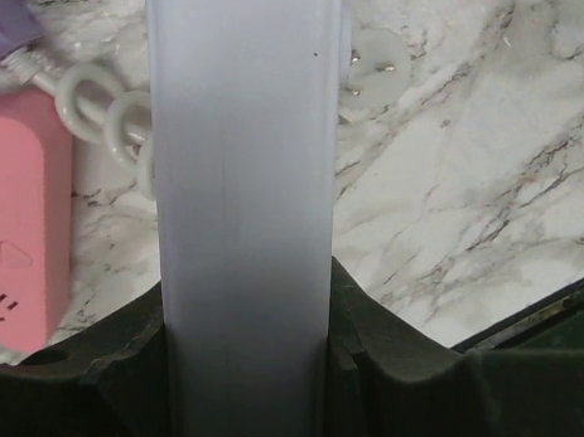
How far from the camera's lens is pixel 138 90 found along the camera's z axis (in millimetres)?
236

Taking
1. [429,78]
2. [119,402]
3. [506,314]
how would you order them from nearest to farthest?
[119,402]
[429,78]
[506,314]

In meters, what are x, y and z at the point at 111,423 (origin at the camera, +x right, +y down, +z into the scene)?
(-0.023, 0.026, 0.062)

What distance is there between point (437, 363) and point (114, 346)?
0.167 ft

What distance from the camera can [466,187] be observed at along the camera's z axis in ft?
0.941

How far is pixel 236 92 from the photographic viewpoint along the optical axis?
0.073 meters

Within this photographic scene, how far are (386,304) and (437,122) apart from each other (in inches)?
4.65

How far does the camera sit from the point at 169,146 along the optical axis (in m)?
0.076

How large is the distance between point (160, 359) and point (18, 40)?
0.158 metres

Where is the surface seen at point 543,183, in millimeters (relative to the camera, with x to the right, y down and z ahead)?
(149, -21, 294)

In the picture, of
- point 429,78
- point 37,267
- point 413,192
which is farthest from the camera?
point 413,192

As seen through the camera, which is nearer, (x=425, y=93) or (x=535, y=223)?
(x=425, y=93)

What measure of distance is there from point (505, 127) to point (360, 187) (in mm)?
87

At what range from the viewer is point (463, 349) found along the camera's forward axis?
0.342 metres

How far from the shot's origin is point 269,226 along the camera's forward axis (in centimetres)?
8.1

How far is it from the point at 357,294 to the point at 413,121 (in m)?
0.178

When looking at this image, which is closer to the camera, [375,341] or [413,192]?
[375,341]

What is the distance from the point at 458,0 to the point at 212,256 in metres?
0.218

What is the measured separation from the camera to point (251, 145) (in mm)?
76

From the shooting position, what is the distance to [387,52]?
199 millimetres

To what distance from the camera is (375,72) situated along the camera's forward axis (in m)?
0.200

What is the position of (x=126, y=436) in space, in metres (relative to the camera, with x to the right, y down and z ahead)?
(-0.023, 0.030, 0.068)

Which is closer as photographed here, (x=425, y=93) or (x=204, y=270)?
(x=204, y=270)
